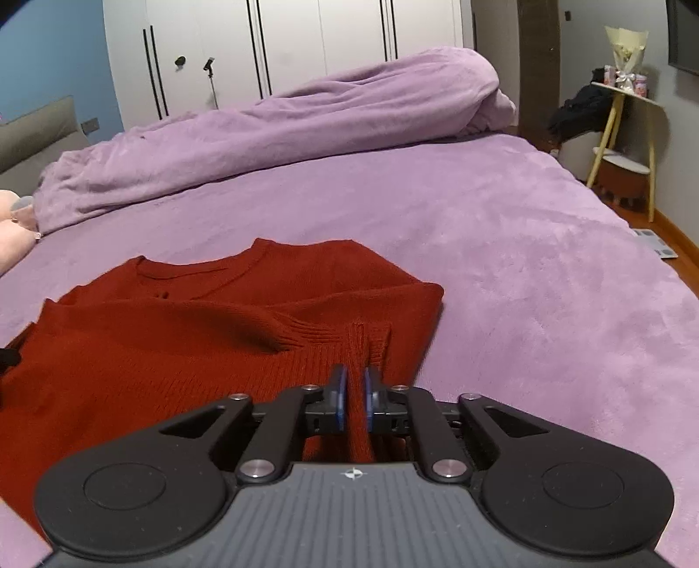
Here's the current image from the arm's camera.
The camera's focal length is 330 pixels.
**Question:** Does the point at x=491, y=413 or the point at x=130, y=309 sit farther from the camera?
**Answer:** point at x=130, y=309

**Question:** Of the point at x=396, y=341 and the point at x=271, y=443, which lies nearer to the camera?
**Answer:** point at x=271, y=443

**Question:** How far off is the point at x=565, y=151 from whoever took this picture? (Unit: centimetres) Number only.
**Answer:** 166

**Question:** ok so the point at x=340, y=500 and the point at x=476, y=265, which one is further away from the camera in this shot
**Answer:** point at x=476, y=265

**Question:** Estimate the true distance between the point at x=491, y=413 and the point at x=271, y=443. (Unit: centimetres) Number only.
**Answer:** 6

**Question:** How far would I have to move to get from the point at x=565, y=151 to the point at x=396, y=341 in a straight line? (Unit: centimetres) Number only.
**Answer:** 223

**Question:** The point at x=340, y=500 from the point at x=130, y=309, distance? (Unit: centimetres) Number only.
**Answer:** 29

